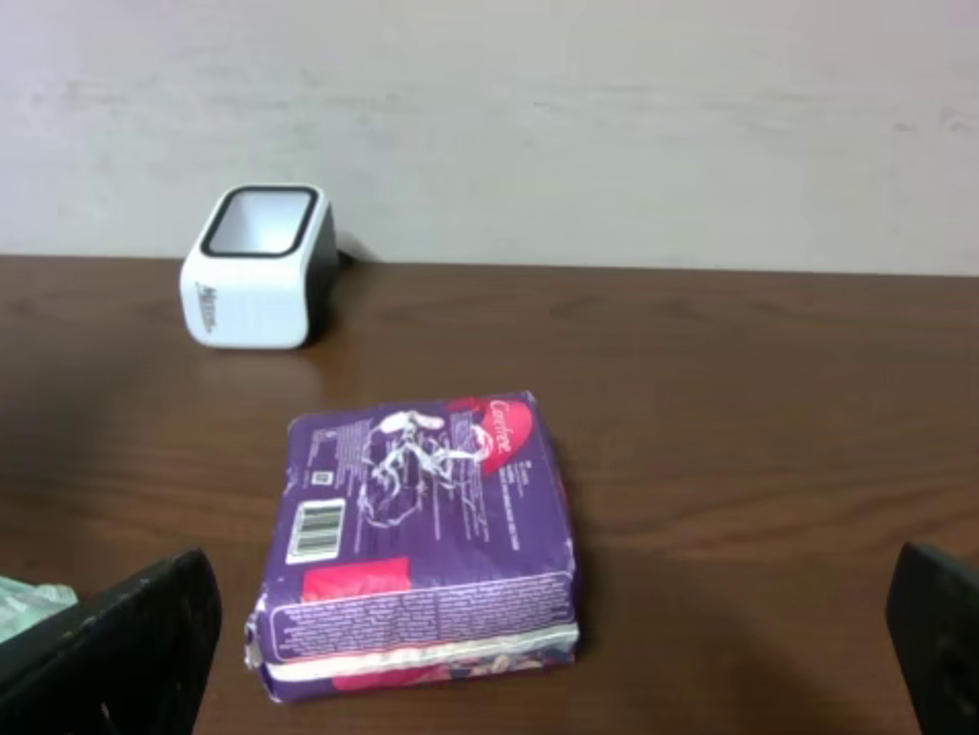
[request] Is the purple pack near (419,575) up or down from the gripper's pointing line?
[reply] Down.
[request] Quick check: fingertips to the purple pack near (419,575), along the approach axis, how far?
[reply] 10 centimeters.
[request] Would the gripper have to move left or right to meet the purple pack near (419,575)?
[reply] Left.
